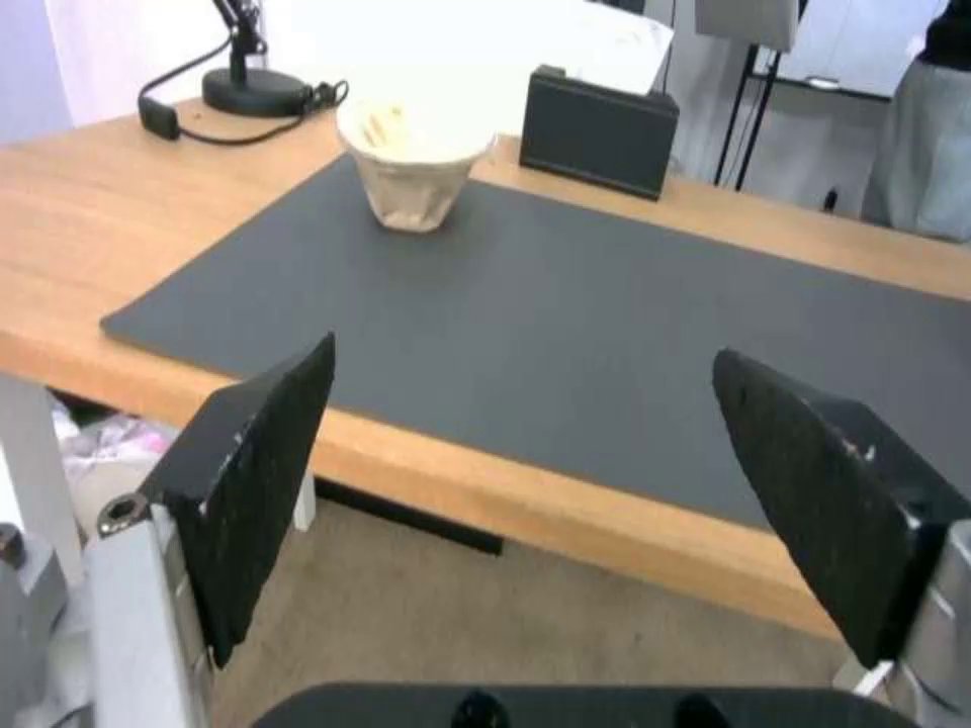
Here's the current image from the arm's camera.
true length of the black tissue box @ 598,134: 7.5 in
